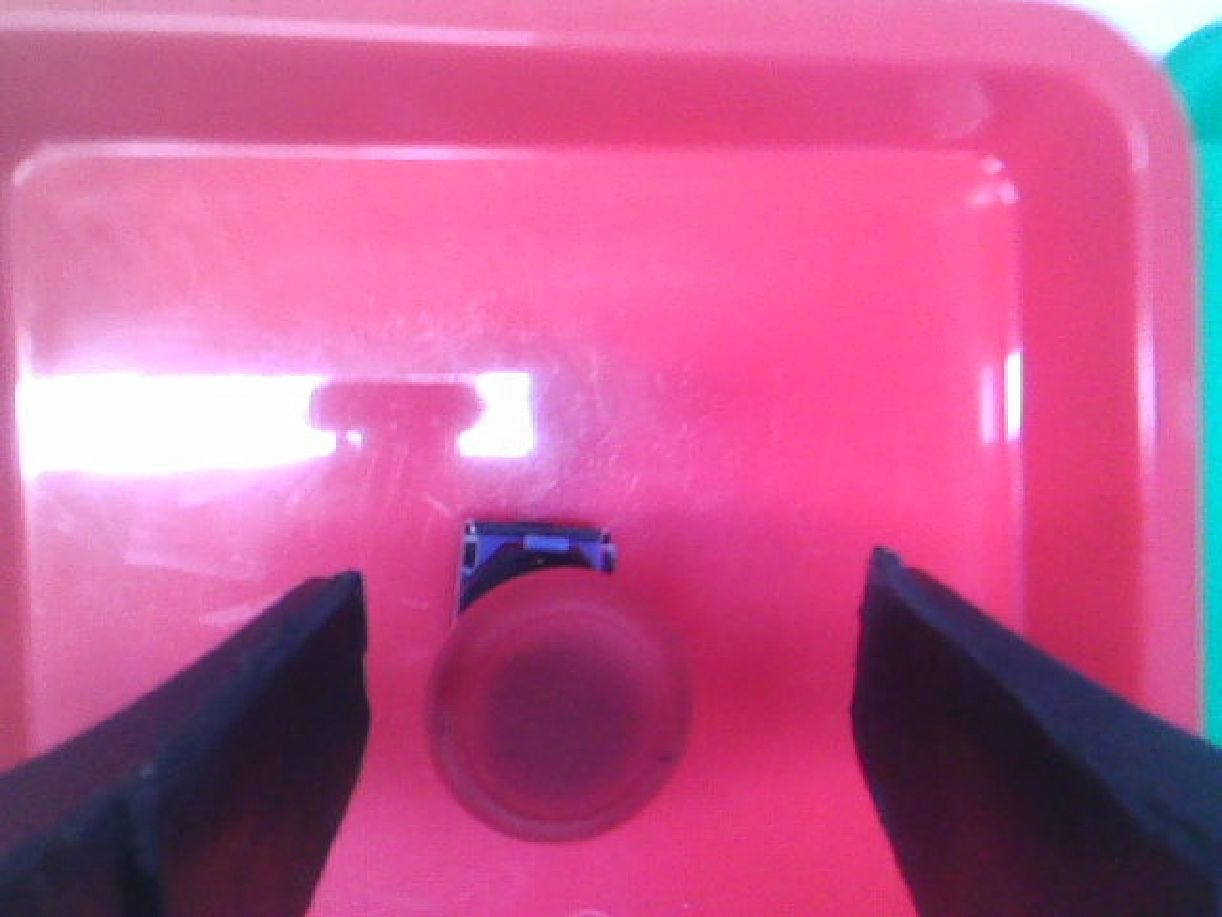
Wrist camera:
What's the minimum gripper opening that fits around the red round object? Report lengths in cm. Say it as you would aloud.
four centimetres
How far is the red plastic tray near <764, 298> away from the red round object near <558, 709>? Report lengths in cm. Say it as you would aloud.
eleven centimetres
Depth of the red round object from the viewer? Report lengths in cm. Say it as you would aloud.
thirteen centimetres
